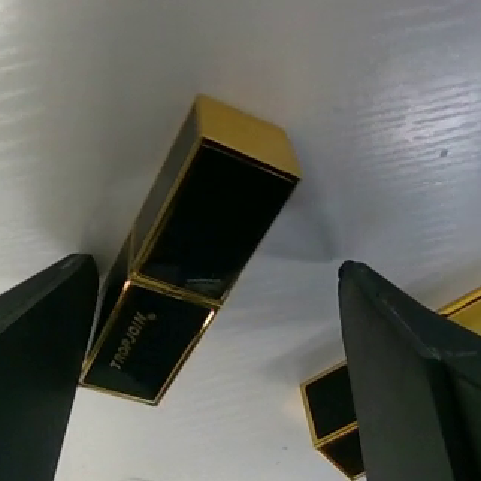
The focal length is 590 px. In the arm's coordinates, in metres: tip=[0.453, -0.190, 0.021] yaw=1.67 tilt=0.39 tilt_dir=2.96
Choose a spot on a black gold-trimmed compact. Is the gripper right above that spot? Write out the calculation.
Black gold-trimmed compact: at (229, 174)
Where the gripper would land: (213, 271)
Gap right in the picture ≈ 0.003 m
Gap up in the picture ≈ 0.038 m
Picture right, in the arm's axes = (cos(yaw), sin(yaw)) = (cos(1.67), sin(1.67)) = (-0.099, 0.995)
Picture up, in the arm's axes = (-sin(yaw), cos(yaw)) = (-0.995, -0.099)
Move = gap right * picture right + gap up * picture up = 0.003 * (-0.099, 0.995) + 0.038 * (-0.995, -0.099) = (-0.038, -0.001) m
Target = tip + move = (0.453, -0.190) + (-0.038, -0.001) = (0.415, -0.191) m
Distance to move = sqrt((-0.038)^2 + (-0.001)^2) = 0.038 m
Lined up (within 0.02 m)? 0.038 >= 0.02, so no
